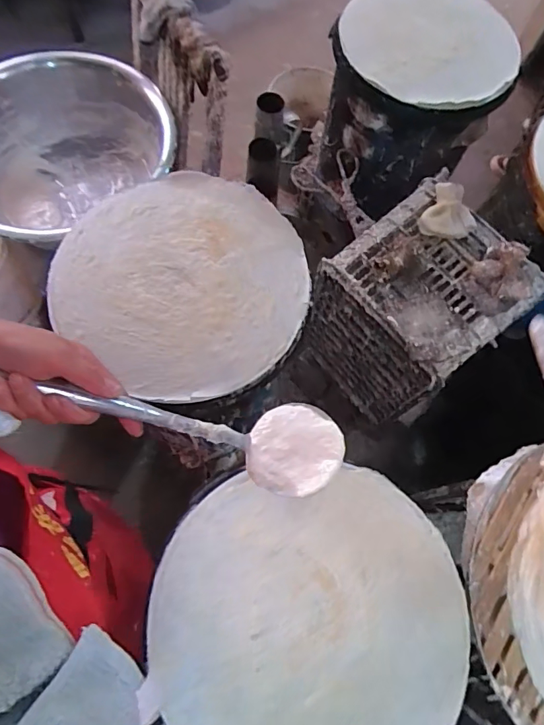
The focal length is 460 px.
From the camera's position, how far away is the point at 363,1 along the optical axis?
38.87 inches

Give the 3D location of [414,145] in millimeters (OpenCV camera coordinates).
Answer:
(325, -496, 1061)

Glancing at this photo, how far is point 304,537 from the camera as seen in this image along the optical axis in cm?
59.3

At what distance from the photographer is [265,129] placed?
1.523 m

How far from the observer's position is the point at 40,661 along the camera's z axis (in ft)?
0.796

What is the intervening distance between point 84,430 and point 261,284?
3.164 ft

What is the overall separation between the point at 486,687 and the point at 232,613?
0.711 metres

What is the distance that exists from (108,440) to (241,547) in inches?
38.48

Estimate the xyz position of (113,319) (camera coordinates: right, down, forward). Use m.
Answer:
(-0.232, -0.063, 0.678)

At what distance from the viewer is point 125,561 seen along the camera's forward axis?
73.8cm

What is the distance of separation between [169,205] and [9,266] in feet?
2.125

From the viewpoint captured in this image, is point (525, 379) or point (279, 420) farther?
point (525, 379)

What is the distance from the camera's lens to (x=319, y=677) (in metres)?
0.545

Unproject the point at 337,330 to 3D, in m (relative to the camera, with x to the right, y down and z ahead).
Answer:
(0.155, -0.075, 1.092)

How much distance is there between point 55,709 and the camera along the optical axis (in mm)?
231

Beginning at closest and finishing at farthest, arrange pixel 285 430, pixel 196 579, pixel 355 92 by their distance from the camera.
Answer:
pixel 285 430 → pixel 196 579 → pixel 355 92

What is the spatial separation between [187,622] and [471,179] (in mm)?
2339

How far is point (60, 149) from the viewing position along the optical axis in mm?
1219

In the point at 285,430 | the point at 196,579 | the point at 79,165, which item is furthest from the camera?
the point at 79,165

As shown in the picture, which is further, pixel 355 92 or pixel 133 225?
pixel 355 92

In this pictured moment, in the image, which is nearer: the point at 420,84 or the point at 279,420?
the point at 279,420

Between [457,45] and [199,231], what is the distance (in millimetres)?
709

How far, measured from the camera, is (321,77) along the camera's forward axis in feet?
5.672
